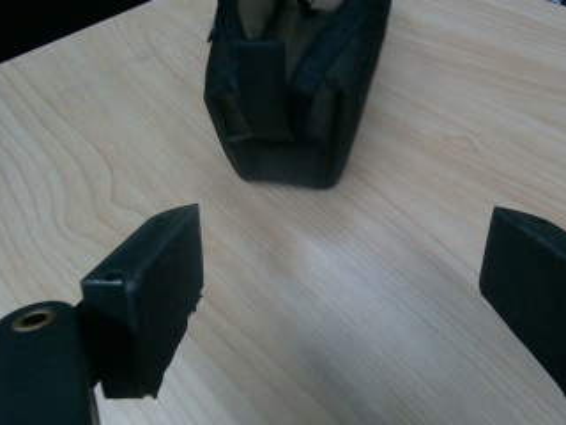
Q: Give the depth of the pouch at (292, 84) relative to the camera. I need it in millimeters. Leave out the unit.
A: 160
Q: Give the depth of the point at (487, 333) relative to the camera. I need it in millimeters. Leave out the unit.
A: 150
Q: Give the depth of the point at (149, 195) relative to the camera. I need it in millimeters. Leave out the unit.
A: 213
Q: Give the depth of the point at (62, 135) relative to the camera. I need it in millimeters. Leave out the unit.
A: 252
Q: Give the depth of the point at (244, 179) relative to the camera. I need it in millimeters. Leave out the unit.
A: 211
Q: Give the depth of the point at (142, 121) relative to the camera. I need it in millimeters. Leave out the unit.
A: 253
Q: Nearer to camera: the point at (221, 165), or the point at (239, 101)?
A: point at (239, 101)
